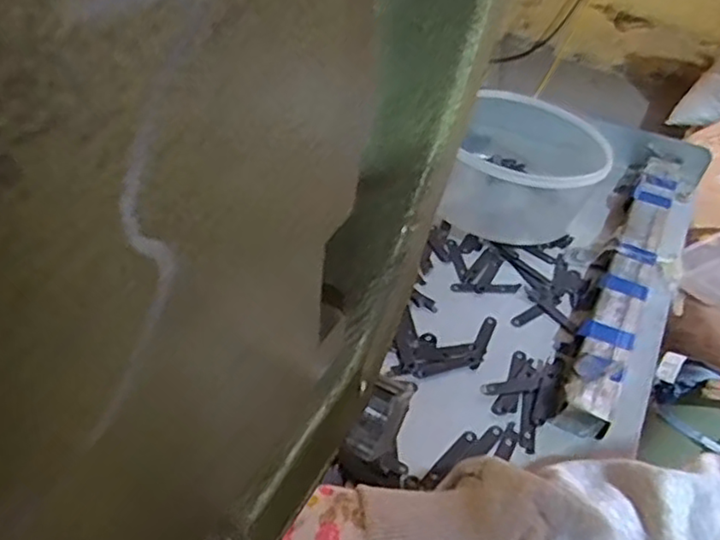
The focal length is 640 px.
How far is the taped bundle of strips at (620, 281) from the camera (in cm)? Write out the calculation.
Edge pixels: (656, 157), (583, 436)
True span: about 22.3 cm
Apparent span = sqrt((656 - 583)^2 + (436 - 157)^2) = 288 px
Depth = focal length * true span / apparent span = 640 * 22.3 / 288 = 49.6 cm
